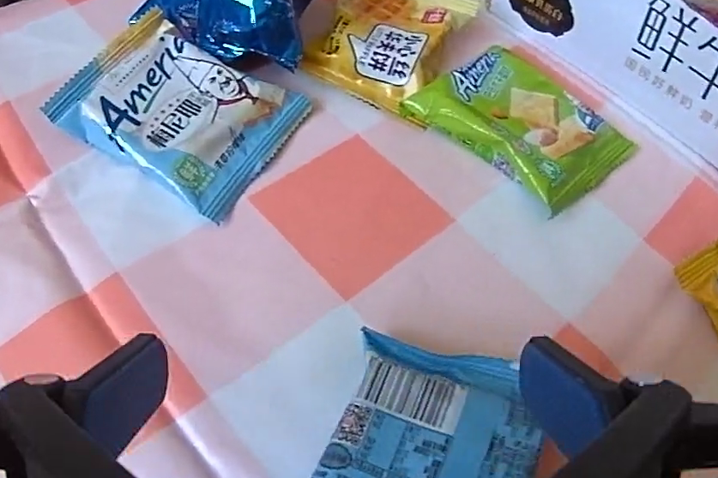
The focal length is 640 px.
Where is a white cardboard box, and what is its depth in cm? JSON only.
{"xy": [696, 65], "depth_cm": 25.1}
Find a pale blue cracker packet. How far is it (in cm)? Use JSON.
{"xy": [181, 125], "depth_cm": 24.1}
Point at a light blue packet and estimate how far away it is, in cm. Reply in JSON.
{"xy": [421, 433], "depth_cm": 16.8}
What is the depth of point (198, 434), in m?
0.180
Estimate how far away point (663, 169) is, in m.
0.266
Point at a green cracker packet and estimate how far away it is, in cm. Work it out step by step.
Position in the image: (524, 129)
Opposite edges: (442, 72), (603, 181)
Size in pixels = sqrt((603 - 442)^2 + (181 - 72)^2) = 194 px
Physical size: about 8.2 cm
Distance from the camera = focal length * physical size / size in pixels = 640 * 8.2 / 194 = 27.1 cm
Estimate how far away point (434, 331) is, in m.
0.208
